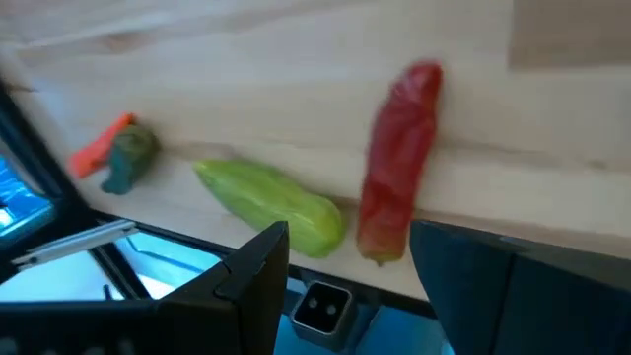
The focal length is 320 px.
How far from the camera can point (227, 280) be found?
2.55 inches

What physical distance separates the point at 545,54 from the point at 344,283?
0.739 feet

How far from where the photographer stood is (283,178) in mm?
242

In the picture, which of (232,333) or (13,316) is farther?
(232,333)

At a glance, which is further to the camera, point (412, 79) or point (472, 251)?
point (412, 79)

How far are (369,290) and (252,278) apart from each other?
23.5 centimetres

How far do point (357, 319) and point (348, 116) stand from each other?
190mm

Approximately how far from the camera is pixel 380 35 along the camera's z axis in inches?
6.43

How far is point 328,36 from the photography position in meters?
0.18

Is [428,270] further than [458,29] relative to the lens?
No

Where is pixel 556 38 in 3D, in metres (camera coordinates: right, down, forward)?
(0.098, -0.059, 0.133)

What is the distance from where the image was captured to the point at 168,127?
0.29 meters

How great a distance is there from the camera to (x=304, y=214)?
0.22 m

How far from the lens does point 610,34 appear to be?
0.12 m

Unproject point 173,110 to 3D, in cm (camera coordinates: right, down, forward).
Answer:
(-12.7, -5.8, 27.1)

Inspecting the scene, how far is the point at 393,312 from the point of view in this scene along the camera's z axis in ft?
0.92

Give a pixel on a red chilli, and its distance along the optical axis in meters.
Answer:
[400,162], 0.166 meters

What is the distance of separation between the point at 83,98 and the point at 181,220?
16.3cm
